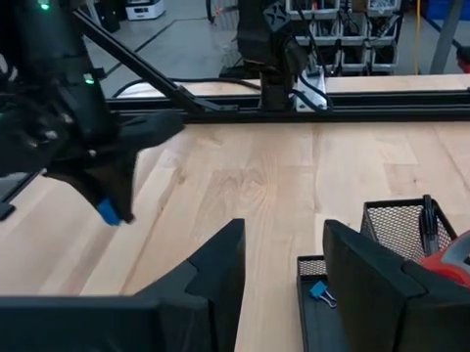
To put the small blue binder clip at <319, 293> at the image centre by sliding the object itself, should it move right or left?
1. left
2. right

1

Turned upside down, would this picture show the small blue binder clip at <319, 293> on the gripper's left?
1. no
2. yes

2

